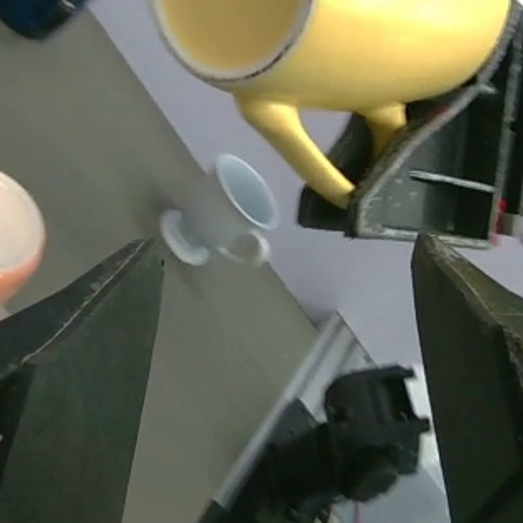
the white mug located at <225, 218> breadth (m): 0.117
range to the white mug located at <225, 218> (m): 0.634
